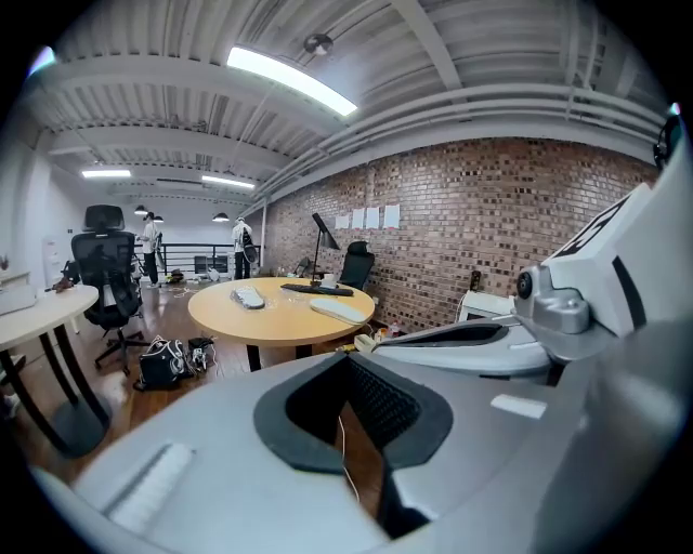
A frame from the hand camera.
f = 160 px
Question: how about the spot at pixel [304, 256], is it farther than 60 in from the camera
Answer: Yep.

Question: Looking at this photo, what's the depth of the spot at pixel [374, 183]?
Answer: Approx. 215.5 cm.

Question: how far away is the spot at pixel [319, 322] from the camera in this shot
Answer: Approx. 59.2 cm.

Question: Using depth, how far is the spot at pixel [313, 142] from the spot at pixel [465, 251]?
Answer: Approx. 310.1 cm.

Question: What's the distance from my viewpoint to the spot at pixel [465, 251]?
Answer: Approx. 144.2 cm.

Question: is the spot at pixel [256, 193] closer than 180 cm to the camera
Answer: Nope.

